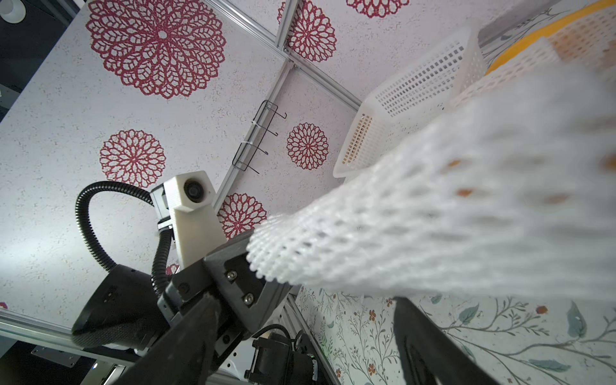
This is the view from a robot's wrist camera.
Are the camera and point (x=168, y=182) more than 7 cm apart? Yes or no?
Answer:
yes
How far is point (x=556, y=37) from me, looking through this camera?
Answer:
Judging by eye, point (x=556, y=37) is 27.2 cm from the camera.
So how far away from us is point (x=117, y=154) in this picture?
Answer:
Looking through the camera, point (x=117, y=154) is about 64.3 cm away.
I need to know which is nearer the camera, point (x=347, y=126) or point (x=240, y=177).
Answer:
Checking point (x=347, y=126) against point (x=240, y=177), the one with less depth is point (x=240, y=177).
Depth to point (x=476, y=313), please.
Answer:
The range from the camera to point (x=476, y=313) is 27.1 cm.
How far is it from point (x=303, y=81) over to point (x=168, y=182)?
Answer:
Going straight from point (x=303, y=81) to point (x=168, y=182) covers 76.6 cm.
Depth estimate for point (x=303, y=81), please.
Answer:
The distance between the lens and point (x=303, y=81) is 83.6 cm.
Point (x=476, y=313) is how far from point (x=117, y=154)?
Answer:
Measured in 3D, the distance from point (x=117, y=154) to point (x=476, y=313) is 89.7 cm.
